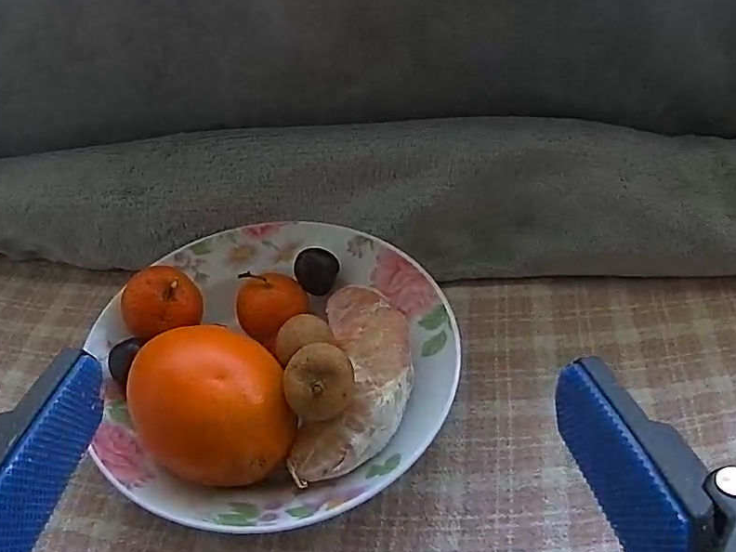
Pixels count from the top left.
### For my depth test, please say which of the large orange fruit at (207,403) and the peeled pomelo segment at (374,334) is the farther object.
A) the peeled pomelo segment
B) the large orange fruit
A

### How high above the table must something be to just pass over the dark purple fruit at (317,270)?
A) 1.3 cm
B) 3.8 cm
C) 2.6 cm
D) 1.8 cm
B

